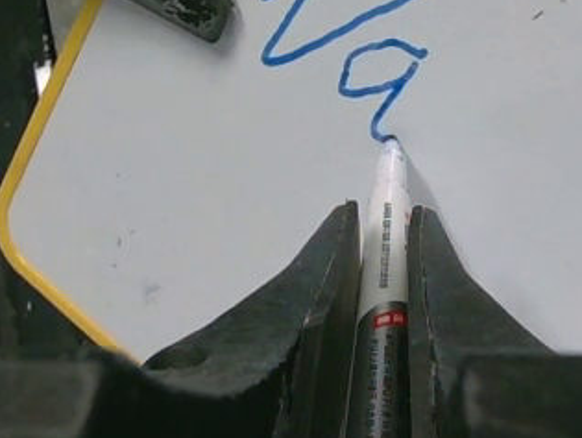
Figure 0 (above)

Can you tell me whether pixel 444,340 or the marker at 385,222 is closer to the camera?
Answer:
pixel 444,340
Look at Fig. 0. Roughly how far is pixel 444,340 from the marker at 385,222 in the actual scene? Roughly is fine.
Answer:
around 73 millimetres
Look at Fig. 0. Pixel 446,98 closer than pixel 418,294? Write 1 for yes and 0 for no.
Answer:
0
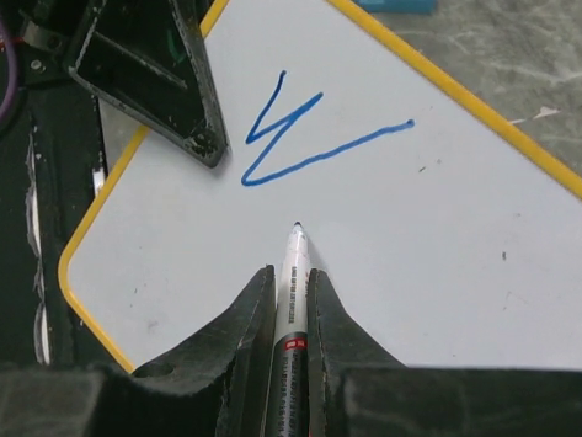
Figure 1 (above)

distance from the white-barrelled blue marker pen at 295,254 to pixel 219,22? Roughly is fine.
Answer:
around 122 millimetres
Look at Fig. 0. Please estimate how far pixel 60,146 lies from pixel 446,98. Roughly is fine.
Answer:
around 136 millimetres
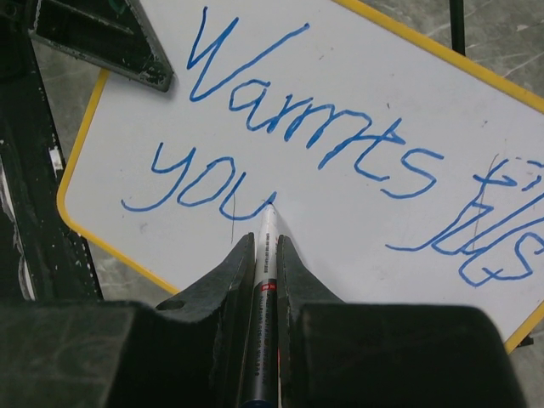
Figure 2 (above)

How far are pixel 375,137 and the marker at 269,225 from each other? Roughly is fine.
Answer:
around 72 millimetres
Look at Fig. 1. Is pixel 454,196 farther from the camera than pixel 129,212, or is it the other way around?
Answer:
pixel 129,212
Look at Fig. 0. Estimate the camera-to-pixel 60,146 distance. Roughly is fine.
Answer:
around 257 millimetres
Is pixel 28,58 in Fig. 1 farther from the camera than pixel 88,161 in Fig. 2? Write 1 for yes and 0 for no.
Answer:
1
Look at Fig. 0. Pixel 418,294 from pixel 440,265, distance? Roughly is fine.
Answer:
around 13 millimetres
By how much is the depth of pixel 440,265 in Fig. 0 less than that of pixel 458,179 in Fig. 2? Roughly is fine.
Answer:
59 millimetres
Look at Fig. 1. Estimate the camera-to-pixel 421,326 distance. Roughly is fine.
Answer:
around 205 millimetres
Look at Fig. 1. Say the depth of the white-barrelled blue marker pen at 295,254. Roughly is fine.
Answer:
around 170 millimetres
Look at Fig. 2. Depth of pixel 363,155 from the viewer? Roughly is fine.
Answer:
around 177 millimetres
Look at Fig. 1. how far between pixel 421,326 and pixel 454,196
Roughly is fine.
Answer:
around 57 millimetres
